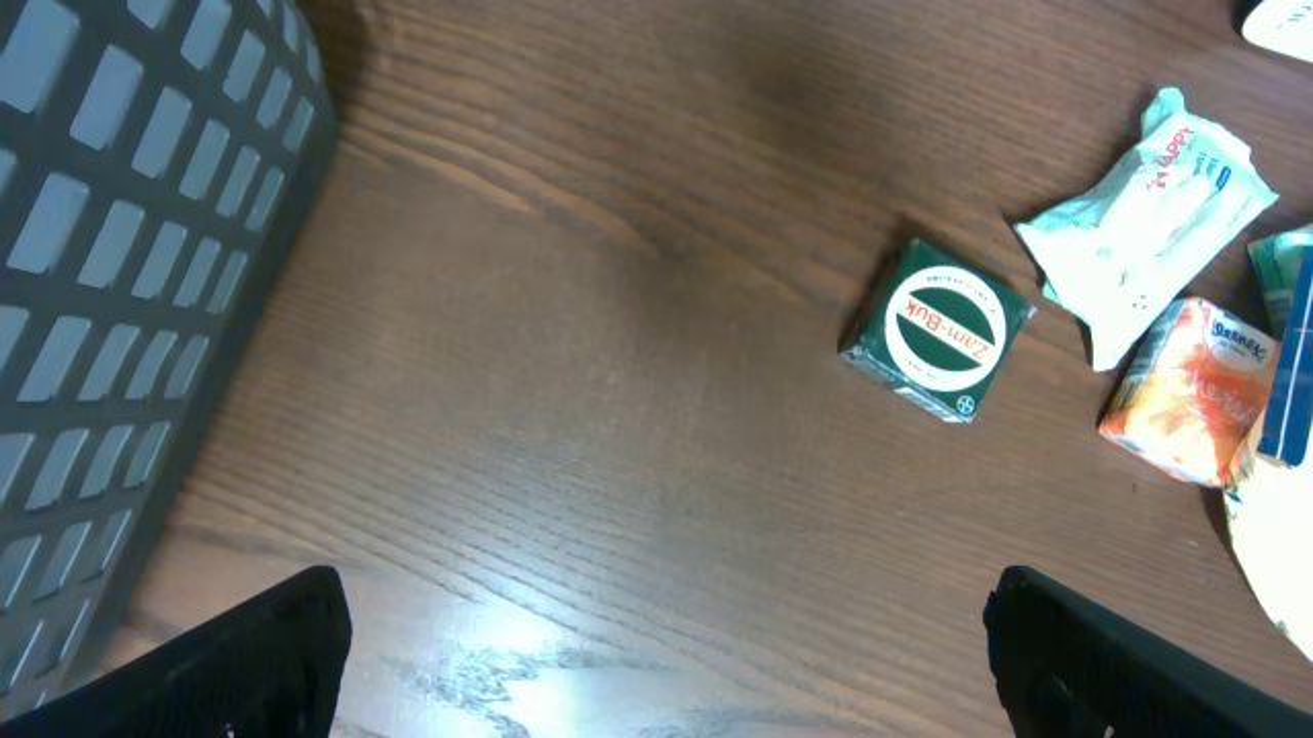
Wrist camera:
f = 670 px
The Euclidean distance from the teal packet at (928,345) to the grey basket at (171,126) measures 29.0 centimeters.
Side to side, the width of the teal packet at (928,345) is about 6.3 centimeters.
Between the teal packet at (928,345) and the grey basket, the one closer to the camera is the grey basket.
